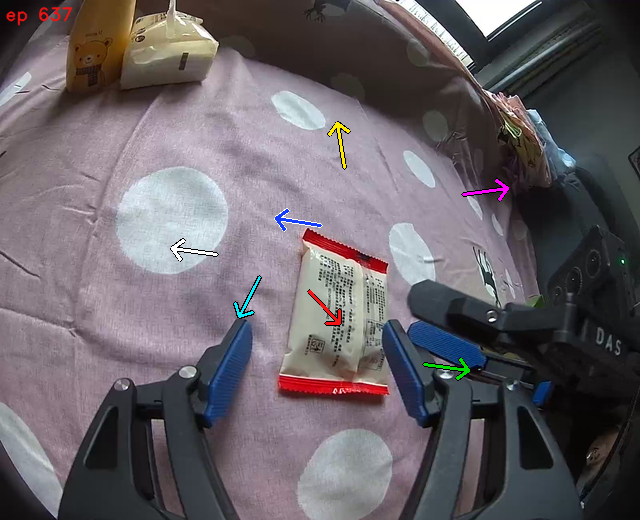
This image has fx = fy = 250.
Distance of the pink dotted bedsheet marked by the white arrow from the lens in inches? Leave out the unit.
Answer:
4.4
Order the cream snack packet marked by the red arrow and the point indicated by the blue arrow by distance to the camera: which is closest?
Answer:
cream snack packet marked by the red arrow
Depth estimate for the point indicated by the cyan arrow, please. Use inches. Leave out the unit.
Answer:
4.6
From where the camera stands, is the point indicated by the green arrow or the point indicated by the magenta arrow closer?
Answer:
point indicated by the green arrow
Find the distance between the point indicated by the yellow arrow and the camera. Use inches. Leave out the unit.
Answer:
10.1
